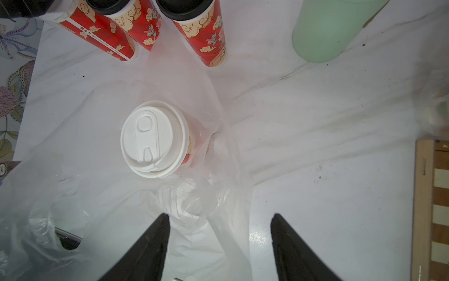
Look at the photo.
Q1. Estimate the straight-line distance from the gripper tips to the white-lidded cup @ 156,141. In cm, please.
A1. 11.8 centimeters

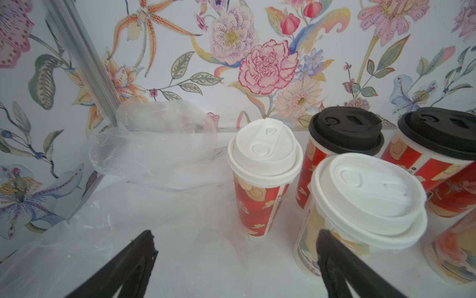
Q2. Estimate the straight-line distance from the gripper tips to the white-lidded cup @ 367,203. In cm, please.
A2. 11.2 centimeters

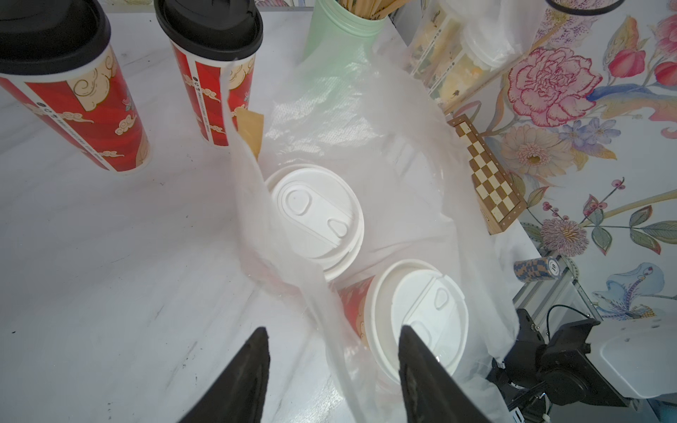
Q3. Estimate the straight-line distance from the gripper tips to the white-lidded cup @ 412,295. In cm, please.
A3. 11.2 centimeters

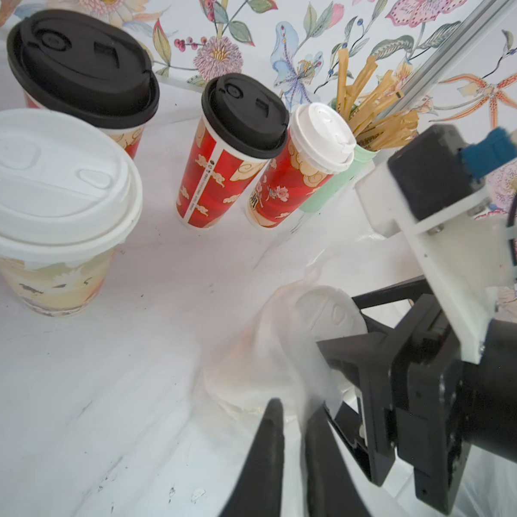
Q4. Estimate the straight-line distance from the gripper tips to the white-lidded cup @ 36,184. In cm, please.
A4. 16.1 centimeters

